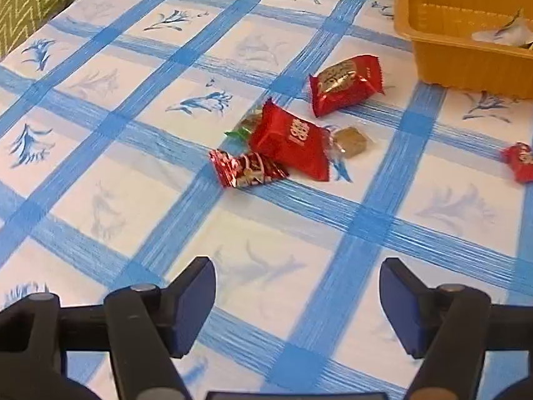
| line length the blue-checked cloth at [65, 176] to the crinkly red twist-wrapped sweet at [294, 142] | 192 mm. |
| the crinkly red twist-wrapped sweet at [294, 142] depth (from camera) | 336 mm. |
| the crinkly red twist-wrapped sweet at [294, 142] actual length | 55 mm. |
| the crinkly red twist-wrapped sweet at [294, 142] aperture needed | 35 mm. |
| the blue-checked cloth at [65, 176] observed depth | 352 mm. |
